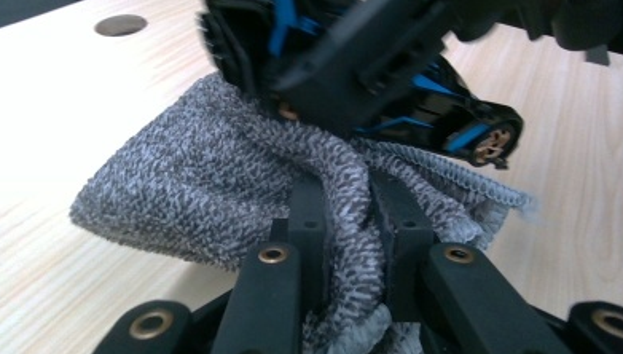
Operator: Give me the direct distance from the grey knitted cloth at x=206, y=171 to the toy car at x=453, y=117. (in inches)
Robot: 3.4
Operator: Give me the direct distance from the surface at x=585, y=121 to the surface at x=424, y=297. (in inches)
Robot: 11.5
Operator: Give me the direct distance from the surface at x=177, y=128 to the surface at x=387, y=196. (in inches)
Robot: 2.9
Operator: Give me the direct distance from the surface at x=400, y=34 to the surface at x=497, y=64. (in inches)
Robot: 12.0
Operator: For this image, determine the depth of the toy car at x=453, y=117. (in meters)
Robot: 0.124
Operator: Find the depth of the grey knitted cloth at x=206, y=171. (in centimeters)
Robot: 10.7
